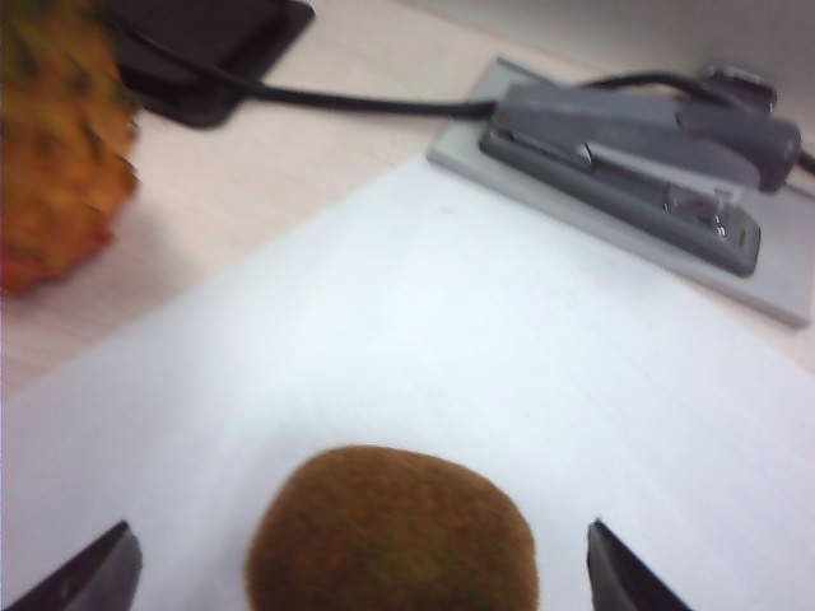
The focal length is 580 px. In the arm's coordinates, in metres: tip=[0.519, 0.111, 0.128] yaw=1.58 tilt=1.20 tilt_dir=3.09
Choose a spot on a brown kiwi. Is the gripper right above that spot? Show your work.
Brown kiwi: pixel (392, 536)
Spot straight below the gripper: (347, 570)
Error right in the image: about 0.008 m
Error up in the image: about 0.007 m
Image right, in the arm's axes = (cos(yaw), sin(yaw)) = (cos(1.58), sin(1.58)) = (-0.009, 1.000)
Image up, in the arm's axes = (-sin(yaw), cos(yaw)) = (-1.000, -0.009)
Move = error right * image right + error up * image up = 0.008 * (-0.009, 1.000) + 0.007 * (-1.000, -0.009) = (-0.007, 0.008) m
New position = tip + move = (0.519, 0.111) + (-0.007, 0.008) = (0.512, 0.119) m
Distance to move = sqrt((-0.007)^2 + 0.008^2) = 0.011 m
Lined up (within 0.02 m)? 0.011 < 0.02, so yes
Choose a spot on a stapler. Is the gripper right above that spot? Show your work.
Stapler: pixel (637, 167)
Spot straight below the gripper: (347, 570)
Error right in the image: about 0.111 m
Error up in the image: about 0.174 m
Image right, in the arm's axes = (cos(yaw), sin(yaw)) = (cos(1.58), sin(1.58)) = (-0.009, 1.000)
Image up, in the arm's axes = (-sin(yaw), cos(yaw)) = (-1.000, -0.009)
Move = error right * image right + error up * image up = 0.111 * (-0.009, 1.000) + 0.174 * (-1.000, -0.009) = (-0.175, 0.109) m
New position = tip + move = (0.519, 0.111) + (-0.175, 0.109) = (0.344, 0.220) m
Distance to move = sqrt((-0.175)^2 + 0.109^2) = 0.206 m
Lined up (within 0.02 m)? 0.206 >= 0.02, so no
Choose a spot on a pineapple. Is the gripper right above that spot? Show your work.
Pineapple: pixel (51, 167)
Spot straight below the gripper: (347, 570)
Error right in the image: about -0.091 m
Error up in the image: about 0.095 m
Image right, in the arm's axes = (cos(yaw), sin(yaw)) = (cos(1.58), sin(1.58)) = (-0.009, 1.000)
Image up, in the arm's axes = (-sin(yaw), cos(yaw)) = (-1.000, -0.009)
Move = error right * image right + error up * image up = -0.091 * (-0.009, 1.000) + 0.095 * (-1.000, -0.009) = (-0.094, -0.092) m
New position = tip + move = (0.519, 0.111) + (-0.094, -0.092) = (0.425, 0.019) m
Distance to move = sqrt((-0.094)^2 + (-0.092)^2) = 0.132 m
Lined up (within 0.02 m)? 0.132 >= 0.02, so no
